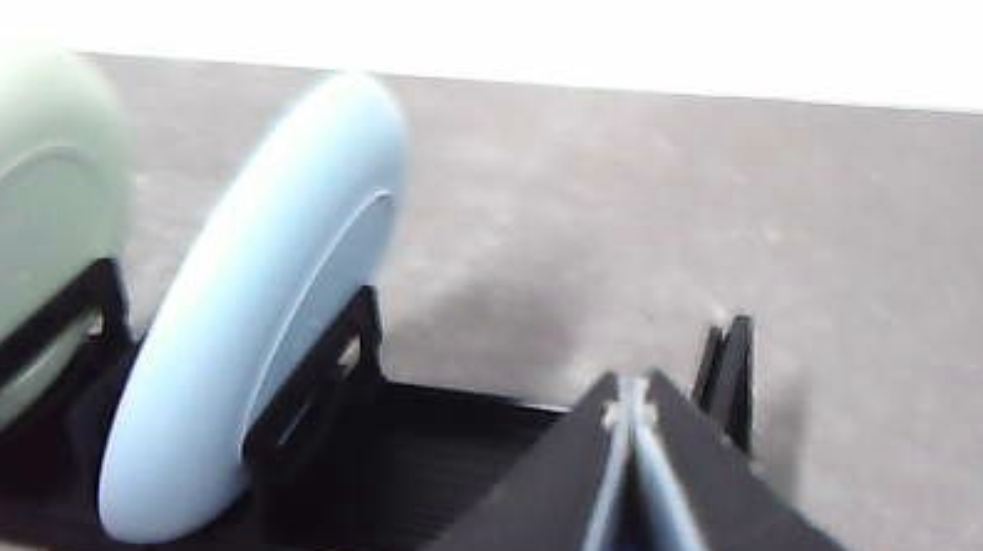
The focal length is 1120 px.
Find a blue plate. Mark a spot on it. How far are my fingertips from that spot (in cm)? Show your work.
Where the fingertips would meet: at (632, 398), depth ≈ 13.4 cm
Blue plate: at (254, 311), depth ≈ 36.1 cm
Forward = object depth - fingertip depth = 36.1 - 13.4 = 22.7 cm
Right of the fingertips ≈ -12.2 cm
Down from the fingertips ≈ 1.6 cm
Total distance = √(forward² + right² + down²) = √(22.7² + (-12.2)² + 1.6²) = 25.8 cm
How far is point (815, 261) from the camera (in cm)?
63.8
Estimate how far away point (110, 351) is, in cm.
53.7
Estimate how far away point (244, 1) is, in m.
0.902
